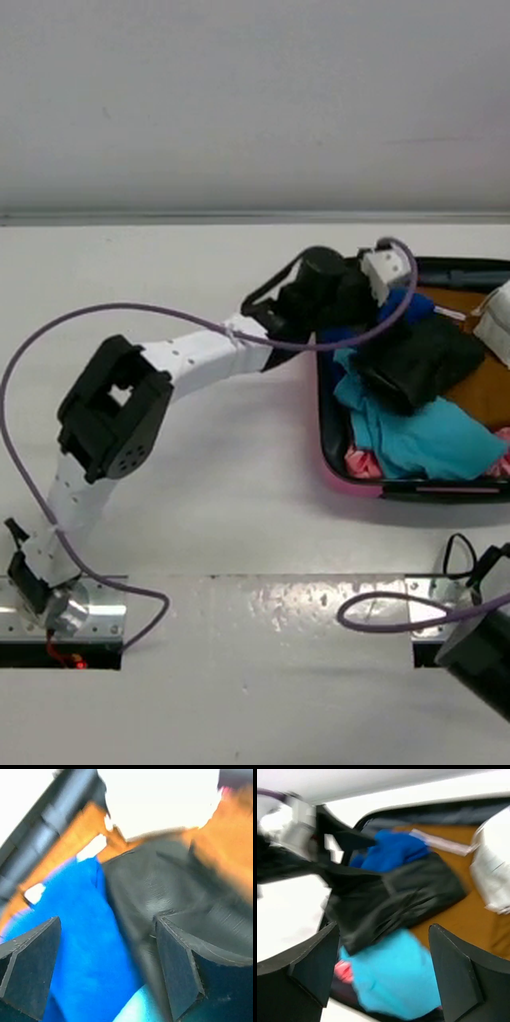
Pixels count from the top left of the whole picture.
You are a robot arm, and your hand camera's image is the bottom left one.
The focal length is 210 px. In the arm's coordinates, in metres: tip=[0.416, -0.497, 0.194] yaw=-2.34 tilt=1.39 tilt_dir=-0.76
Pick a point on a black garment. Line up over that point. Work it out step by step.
Black garment: at (156, 885)
Where the gripper would land: (110, 936)
Error right in the image ≈ 0.045 m
Error up in the image ≈ 0.057 m
Image right, in the arm's axes = (cos(yaw), sin(yaw)) = (cos(-2.34), sin(-2.34)) = (-0.696, -0.718)
Image up, in the arm's axes = (-sin(yaw), cos(yaw)) = (0.718, -0.696)
Move = error right × image right + error up × image up = 0.045 × (-0.696, -0.718) + 0.057 × (0.718, -0.696) = (0.010, -0.072) m
New position = tip + move = (0.416, -0.497) + (0.010, -0.072) = (0.426, -0.569) m
Distance to move = √(0.010² + (-0.072)²) = 0.073 m
Lined up already (within 0.02 m)? 0.073 ≥ 0.02, so no
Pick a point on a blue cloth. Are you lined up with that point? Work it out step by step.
Blue cloth: at (77, 927)
Where the gripper would land: (110, 936)
Error right in the image ≈ -0.027 m
Error up in the image ≈ 0.005 m
Image right, in the arm's axes = (cos(yaw), sin(yaw)) = (cos(-2.34), sin(-2.34)) = (-0.696, -0.718)
Image up, in the arm's axes = (-sin(yaw), cos(yaw)) = (0.718, -0.696)
Move = error right × image right + error up × image up = -0.027 × (-0.696, -0.718) + 0.005 × (0.718, -0.696) = (0.022, 0.016) m
New position = tip + move = (0.416, -0.497) + (0.022, 0.016) = (0.438, -0.481) m
Distance to move = √(0.022² + 0.016²) = 0.027 m
Lined up (within 0.02 m)? 0.027 ≥ 0.02, so no
